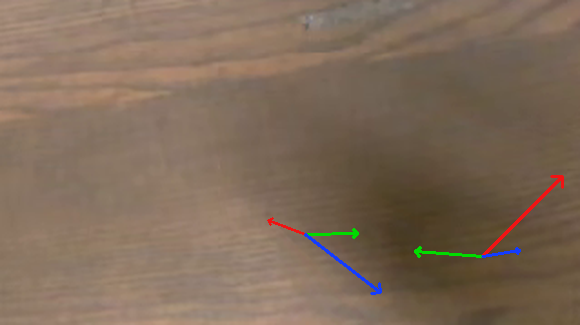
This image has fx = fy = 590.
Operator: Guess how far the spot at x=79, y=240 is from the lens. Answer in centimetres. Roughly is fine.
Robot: 38 cm
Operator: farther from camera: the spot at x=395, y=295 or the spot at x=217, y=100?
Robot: the spot at x=217, y=100
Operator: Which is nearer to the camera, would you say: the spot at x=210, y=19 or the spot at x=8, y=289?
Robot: the spot at x=8, y=289
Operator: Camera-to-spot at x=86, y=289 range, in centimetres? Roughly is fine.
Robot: 37 cm
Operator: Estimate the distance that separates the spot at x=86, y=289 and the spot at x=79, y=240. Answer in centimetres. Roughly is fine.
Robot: 3 cm
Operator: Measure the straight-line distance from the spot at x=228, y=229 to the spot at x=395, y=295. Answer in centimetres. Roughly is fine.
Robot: 11 cm
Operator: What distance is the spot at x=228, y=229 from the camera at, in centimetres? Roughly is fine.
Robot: 38 cm
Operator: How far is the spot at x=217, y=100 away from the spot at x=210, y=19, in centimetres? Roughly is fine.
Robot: 7 cm
